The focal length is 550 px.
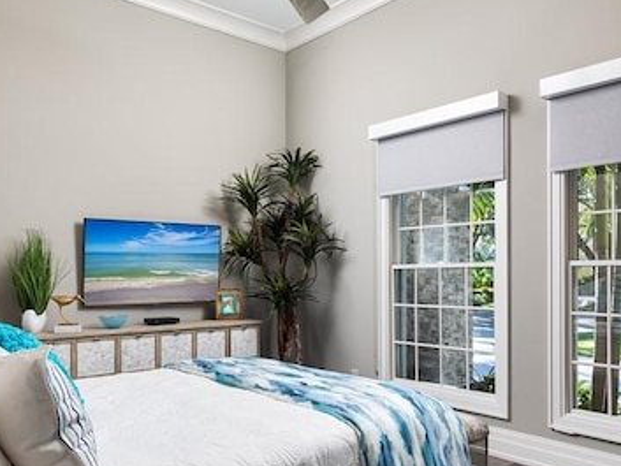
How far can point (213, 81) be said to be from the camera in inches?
197

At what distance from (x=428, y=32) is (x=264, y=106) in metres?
1.74

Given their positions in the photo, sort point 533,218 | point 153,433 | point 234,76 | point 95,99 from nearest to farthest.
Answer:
point 153,433 → point 533,218 → point 95,99 → point 234,76

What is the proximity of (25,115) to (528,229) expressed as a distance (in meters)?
3.49

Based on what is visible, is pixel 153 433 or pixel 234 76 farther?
pixel 234 76

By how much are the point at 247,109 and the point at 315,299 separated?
73.8 inches

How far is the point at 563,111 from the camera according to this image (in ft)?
11.3

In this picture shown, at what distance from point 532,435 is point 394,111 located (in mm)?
2538

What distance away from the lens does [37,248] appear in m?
3.74

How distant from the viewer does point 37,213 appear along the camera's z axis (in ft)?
12.8

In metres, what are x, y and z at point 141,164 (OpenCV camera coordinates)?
(-1.37, -0.55, 4.49)

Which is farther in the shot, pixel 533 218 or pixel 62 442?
pixel 533 218

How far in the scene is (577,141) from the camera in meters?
3.36

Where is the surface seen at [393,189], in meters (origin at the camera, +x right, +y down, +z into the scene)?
(0.64, -0.33, 4.38)

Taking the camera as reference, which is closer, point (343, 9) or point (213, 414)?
point (213, 414)

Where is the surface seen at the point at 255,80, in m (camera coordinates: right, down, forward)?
(-0.52, -1.43, 5.32)

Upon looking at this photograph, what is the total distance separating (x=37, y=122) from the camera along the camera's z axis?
12.9 feet

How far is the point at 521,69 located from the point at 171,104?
8.95 feet

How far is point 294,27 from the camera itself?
5279 mm

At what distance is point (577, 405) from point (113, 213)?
351 centimetres

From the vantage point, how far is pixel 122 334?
3.85 m

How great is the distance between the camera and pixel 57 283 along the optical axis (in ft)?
13.0

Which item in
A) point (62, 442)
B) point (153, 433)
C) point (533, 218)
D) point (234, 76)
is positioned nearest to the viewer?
point (62, 442)
